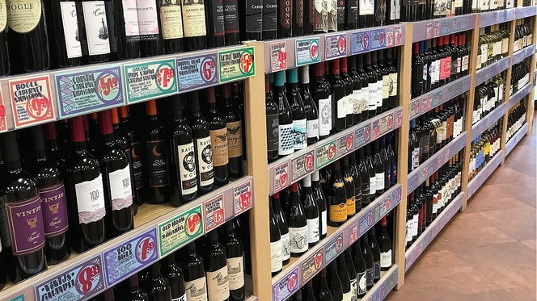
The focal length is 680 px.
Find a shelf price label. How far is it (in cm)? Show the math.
Pixel: (89, 90)
Endpoints: (57, 98), (122, 82)
Span in pixels = √((122 - 57)² + (98 - 82)²) = 67 px
True span ≈ 12.3 cm
Depth = focal length · true span / span in pixels = 680 · 12.3 / 67 = 124.8 cm
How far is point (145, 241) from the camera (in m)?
1.44
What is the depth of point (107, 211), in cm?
140.0
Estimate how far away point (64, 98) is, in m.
1.23
